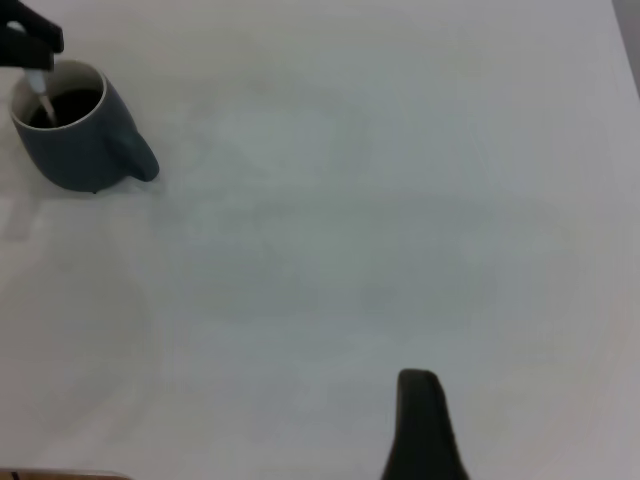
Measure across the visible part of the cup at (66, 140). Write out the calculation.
Physical size ~ 9.2 cm
Edge pixels: (32, 160), (125, 107)
Size in pixels = sqrt((125 - 32)**2 + (160 - 107)**2) = 107 px
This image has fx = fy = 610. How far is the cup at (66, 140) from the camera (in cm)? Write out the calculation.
Distance = focal length * physical size / size in pixels = 610 * 9.2 / 107 = 52.4 cm
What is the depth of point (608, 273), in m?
0.531
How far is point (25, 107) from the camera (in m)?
0.526
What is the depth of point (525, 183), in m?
0.576
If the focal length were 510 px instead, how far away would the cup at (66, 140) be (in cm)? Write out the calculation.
Distance = focal length * physical size / size in pixels = 510 * 9.2 / 107 = 43.9 cm
